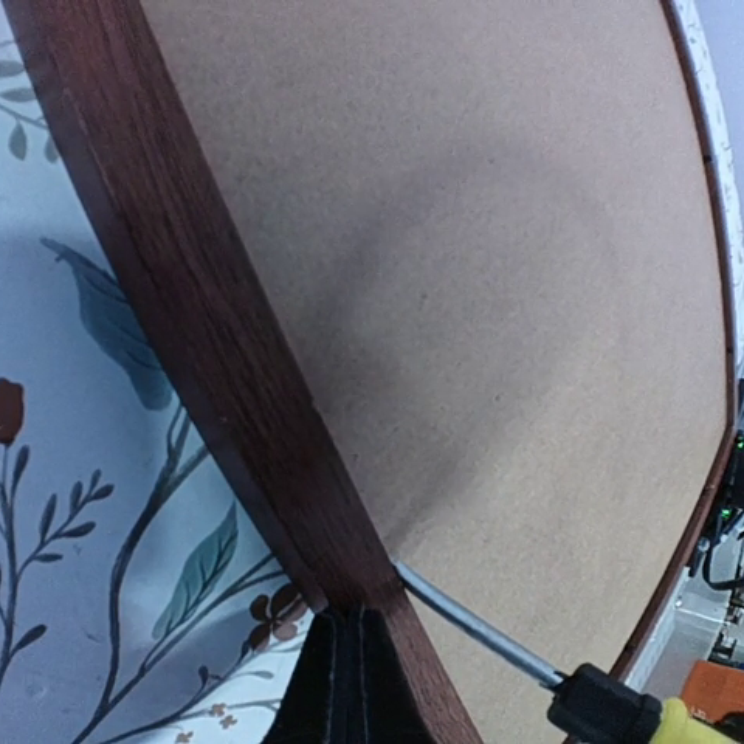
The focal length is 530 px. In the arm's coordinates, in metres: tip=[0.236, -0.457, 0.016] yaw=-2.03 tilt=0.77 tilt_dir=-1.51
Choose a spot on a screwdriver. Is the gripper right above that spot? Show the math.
Screwdriver: pixel (592, 709)
Where the gripper would land: (305, 605)
Gap right in the picture ≈ 0.019 m
Gap up in the picture ≈ -0.006 m
Picture right, in the arm's axes = (cos(yaw), sin(yaw)) = (cos(-2.03), sin(-2.03)) = (-0.443, -0.896)
Picture up, in the arm's axes = (-sin(yaw), cos(yaw)) = (0.896, -0.443)
Move = gap right · picture right + gap up · picture up = 0.019 · (-0.443, -0.896) + (-0.006) · (0.896, -0.443) = (-0.014, -0.014) m
Target = tip + move = (0.236, -0.457) + (-0.014, -0.014) = (0.222, -0.471) m
Distance to move = √((-0.014)² + (-0.014)²) = 0.01980 m
Lined up (within 0.02 m)? 0.01980 < 0.02, so yes
